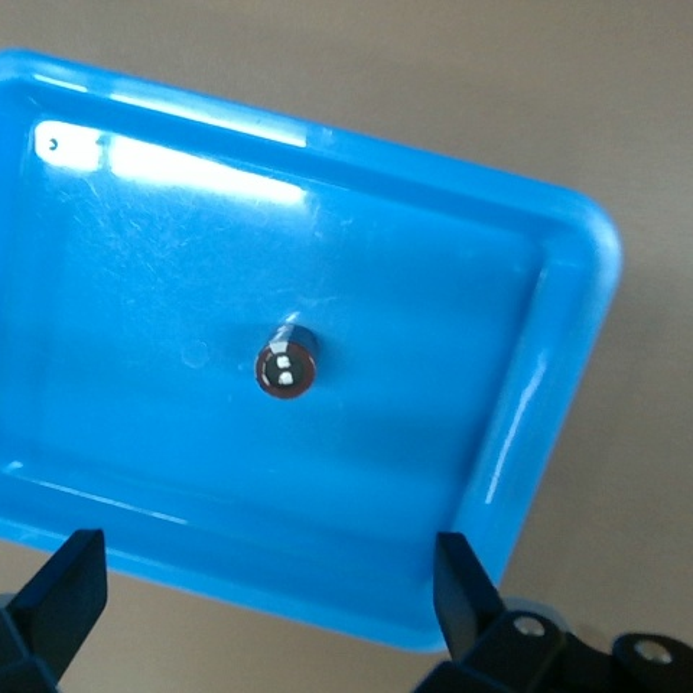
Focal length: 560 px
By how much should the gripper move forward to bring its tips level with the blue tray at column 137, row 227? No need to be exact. 15 centimetres.
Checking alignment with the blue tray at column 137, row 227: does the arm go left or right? Left.
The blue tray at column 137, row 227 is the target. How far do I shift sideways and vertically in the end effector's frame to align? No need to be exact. Left by 8 centimetres, then up by 12 centimetres.
